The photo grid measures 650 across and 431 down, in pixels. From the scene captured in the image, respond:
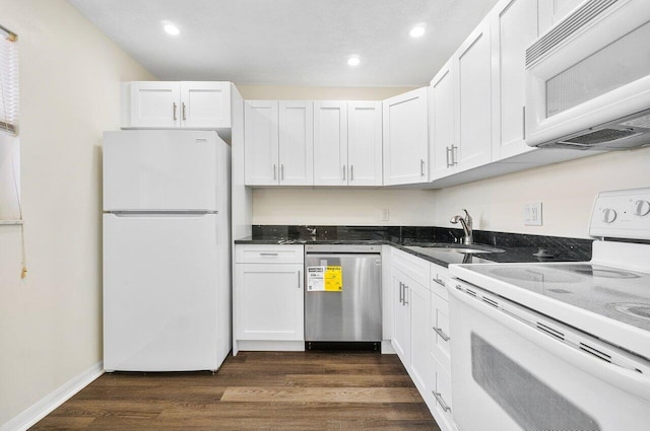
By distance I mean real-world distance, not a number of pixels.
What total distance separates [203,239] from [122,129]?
4.12 ft

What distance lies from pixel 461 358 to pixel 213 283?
1.74 meters

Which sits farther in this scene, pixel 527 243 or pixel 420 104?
pixel 420 104

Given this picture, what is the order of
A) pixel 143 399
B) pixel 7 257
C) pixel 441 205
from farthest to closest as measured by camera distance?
pixel 441 205
pixel 143 399
pixel 7 257

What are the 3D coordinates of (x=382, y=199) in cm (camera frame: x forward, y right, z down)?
(312, 60, -17)

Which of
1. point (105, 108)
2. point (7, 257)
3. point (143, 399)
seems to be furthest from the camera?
point (105, 108)

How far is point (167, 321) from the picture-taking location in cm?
213

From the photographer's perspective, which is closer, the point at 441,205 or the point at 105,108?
the point at 105,108

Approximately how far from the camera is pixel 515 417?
752 millimetres

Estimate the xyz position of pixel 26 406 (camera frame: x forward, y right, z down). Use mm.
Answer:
(1627, -1634, 1047)

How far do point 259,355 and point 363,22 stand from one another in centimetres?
268

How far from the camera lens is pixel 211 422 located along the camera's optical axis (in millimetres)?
1659

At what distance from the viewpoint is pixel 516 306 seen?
0.76 m

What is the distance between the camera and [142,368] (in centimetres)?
213

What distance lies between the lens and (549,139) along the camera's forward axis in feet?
3.23

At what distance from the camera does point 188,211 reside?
2164 millimetres

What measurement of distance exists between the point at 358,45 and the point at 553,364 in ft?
7.89

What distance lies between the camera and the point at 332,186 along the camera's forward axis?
2.83 m

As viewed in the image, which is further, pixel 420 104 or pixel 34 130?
pixel 420 104

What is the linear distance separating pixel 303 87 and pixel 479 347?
114 inches

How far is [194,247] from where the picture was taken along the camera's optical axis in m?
2.15

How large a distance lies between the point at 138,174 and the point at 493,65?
7.56 feet

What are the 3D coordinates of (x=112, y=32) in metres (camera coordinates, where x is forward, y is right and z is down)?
(2.23, -1.60, -1.37)
